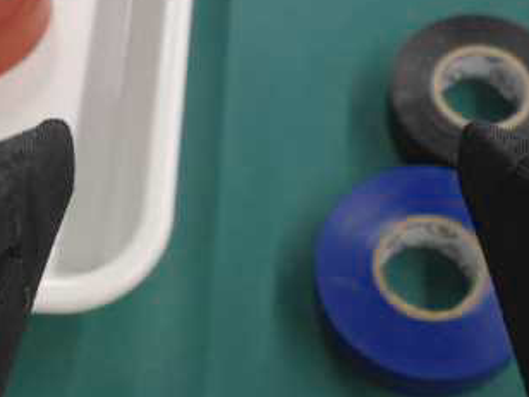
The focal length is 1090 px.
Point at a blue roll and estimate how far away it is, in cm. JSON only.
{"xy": [419, 351], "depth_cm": 33.9}
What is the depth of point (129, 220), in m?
0.36
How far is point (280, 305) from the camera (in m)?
0.37
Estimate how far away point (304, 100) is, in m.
0.41
